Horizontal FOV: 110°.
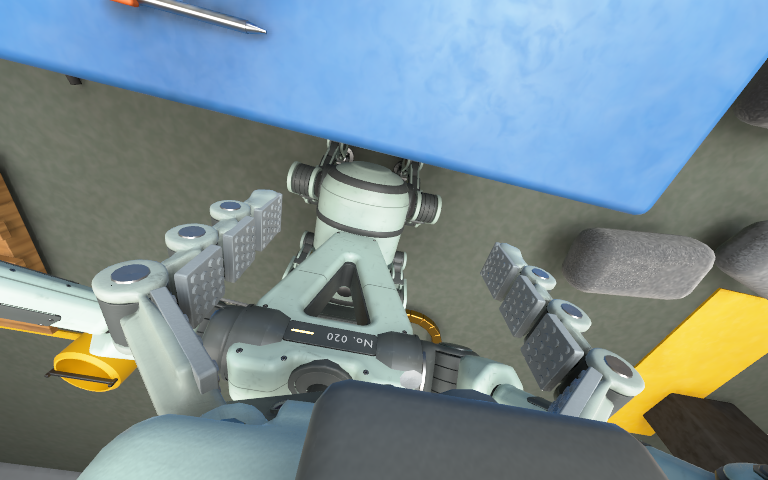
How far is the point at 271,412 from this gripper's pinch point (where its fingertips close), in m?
0.27

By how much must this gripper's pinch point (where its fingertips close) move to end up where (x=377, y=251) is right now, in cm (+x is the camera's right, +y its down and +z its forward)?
(-1.9, 3.1, 53.1)

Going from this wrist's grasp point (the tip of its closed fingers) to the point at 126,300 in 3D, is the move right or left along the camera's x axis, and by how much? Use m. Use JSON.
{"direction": "left", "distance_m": 0.066}

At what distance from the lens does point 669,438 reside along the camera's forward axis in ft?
6.35

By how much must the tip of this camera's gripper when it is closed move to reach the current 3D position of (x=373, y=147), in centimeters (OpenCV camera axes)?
(-1.8, -13.4, 24.8)

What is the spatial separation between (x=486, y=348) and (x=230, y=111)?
6.368 feet

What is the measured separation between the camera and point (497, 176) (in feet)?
1.35

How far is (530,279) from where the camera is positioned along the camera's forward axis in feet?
0.40

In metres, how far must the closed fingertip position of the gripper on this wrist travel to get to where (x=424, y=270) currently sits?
1.41

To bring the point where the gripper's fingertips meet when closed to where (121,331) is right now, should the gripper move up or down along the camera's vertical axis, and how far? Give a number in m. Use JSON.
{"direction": "down", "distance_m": 0.027}

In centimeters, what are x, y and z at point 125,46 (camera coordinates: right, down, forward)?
(-32.7, -24.5, 34.1)

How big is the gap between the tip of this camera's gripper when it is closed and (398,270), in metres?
0.90

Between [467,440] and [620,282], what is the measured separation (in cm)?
154.3

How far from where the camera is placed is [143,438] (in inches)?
1.31

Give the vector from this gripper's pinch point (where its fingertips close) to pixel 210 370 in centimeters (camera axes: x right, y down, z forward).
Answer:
(-3.8, 3.0, -9.3)

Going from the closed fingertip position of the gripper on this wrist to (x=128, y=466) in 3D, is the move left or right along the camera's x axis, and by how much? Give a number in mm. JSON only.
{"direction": "left", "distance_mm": 31}

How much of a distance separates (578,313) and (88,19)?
22.54 inches

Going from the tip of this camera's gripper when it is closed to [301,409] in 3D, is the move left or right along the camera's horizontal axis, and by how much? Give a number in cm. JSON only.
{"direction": "left", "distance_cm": 1.6}

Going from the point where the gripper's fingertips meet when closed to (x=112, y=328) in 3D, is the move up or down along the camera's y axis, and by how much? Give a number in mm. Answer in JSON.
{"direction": "down", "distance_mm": 26}

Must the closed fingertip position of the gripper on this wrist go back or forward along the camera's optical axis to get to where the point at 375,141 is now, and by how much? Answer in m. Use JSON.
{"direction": "forward", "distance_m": 0.240}
